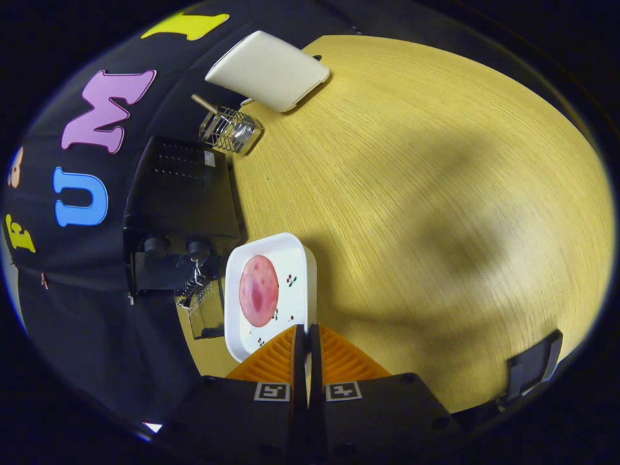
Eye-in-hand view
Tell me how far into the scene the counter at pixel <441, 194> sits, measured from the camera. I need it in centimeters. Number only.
15.2
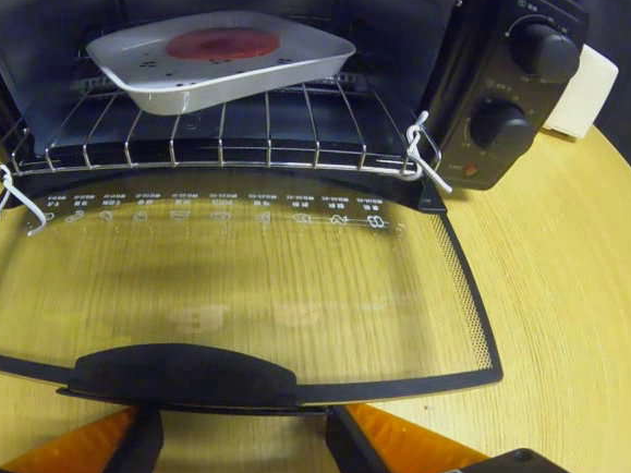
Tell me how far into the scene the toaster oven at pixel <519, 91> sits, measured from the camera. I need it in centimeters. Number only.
15.0
